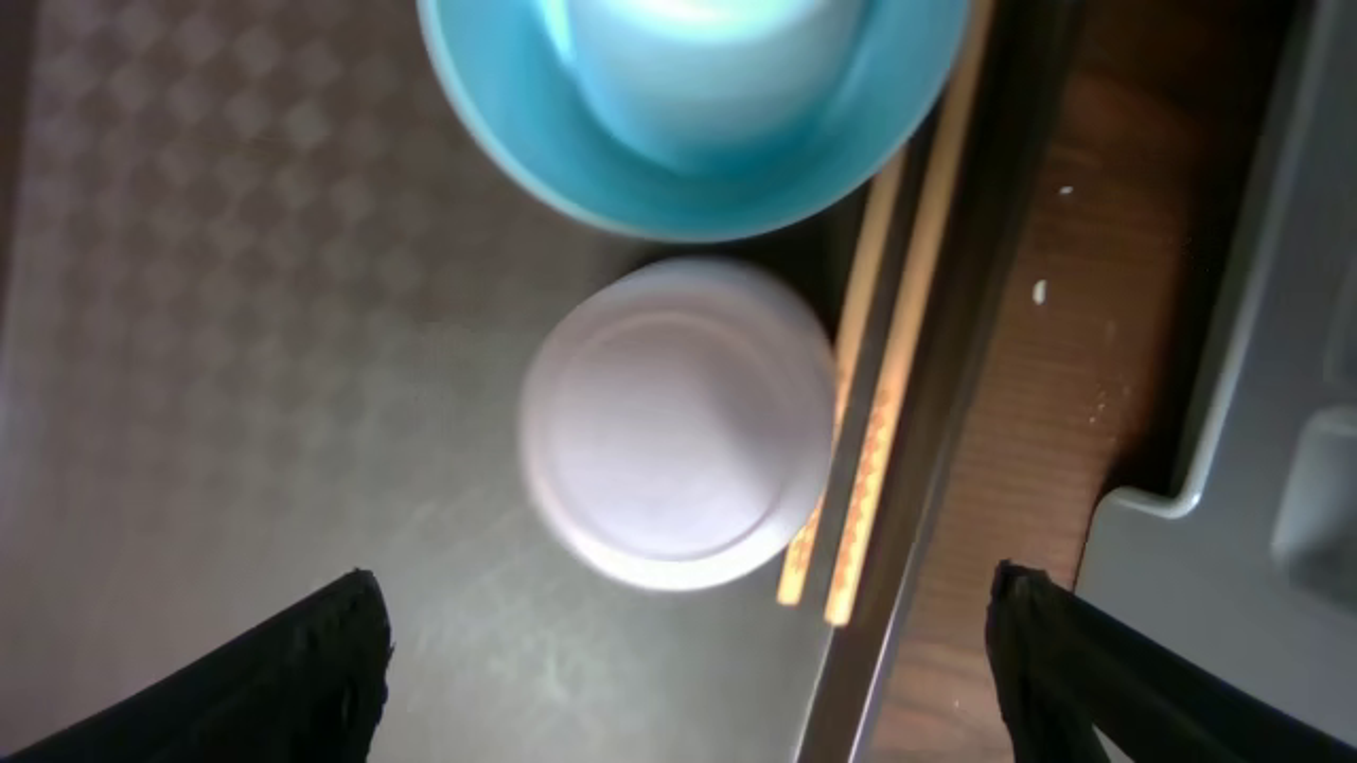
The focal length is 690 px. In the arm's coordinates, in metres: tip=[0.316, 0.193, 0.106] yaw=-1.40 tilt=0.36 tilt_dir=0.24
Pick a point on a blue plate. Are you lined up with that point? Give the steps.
Blue plate: at (497, 45)
Going straight down, the gripper lands at: (677, 558)
Error right in the picture ≈ -0.046 m
Error up in the picture ≈ 0.111 m
Picture right, in the arm's axes = (cos(yaw), sin(yaw)) = (cos(-1.40), sin(-1.40)) = (0.170, -0.985)
Picture up, in the arm's axes = (-sin(yaw), cos(yaw)) = (0.985, 0.170)
Move = error right × picture right + error up × picture up = -0.046 × (0.170, -0.985) + 0.111 × (0.985, 0.170) = (0.102, 0.064) m
New position = tip + move = (0.316, 0.193) + (0.102, 0.064) = (0.418, 0.257) m
Distance to move = √(0.102² + 0.064²) = 0.120 m
Lined up (within 0.02 m)? 0.120 ≥ 0.02, so no
